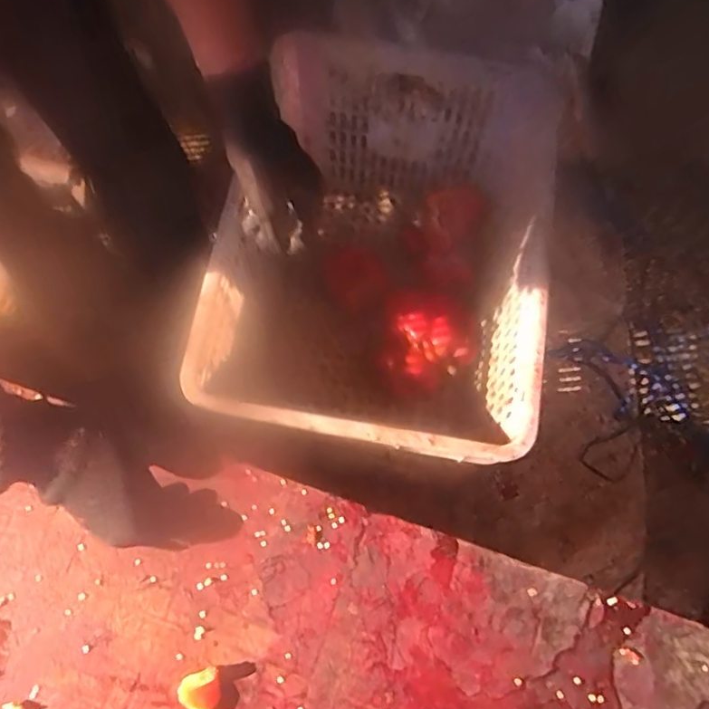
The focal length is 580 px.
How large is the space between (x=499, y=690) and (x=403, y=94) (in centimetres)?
71.4

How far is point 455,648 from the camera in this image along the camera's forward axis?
0.43 m

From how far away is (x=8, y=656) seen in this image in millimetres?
420

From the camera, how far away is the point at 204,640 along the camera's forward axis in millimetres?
429

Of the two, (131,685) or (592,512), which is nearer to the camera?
(131,685)

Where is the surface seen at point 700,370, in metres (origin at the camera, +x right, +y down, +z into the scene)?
(0.565, 0.027, 0.957)

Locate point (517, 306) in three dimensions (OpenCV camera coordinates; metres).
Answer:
(0.189, -0.055, 0.677)

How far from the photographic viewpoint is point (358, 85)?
2.636 ft

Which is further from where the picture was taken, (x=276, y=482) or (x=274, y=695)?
(x=276, y=482)

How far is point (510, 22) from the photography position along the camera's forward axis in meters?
1.20

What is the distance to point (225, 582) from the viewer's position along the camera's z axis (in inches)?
17.50

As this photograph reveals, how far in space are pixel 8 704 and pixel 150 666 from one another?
102 millimetres

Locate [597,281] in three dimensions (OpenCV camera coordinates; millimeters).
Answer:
(396, -119, 957)

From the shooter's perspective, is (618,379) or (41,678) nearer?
(41,678)

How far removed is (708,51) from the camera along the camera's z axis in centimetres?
123.0

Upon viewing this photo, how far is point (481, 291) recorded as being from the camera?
85.9 cm

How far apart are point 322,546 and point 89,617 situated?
7.37 inches

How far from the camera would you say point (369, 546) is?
18.13 inches

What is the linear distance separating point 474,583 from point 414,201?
66.9 centimetres

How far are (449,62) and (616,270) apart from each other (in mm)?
426

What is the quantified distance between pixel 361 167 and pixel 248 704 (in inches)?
30.28
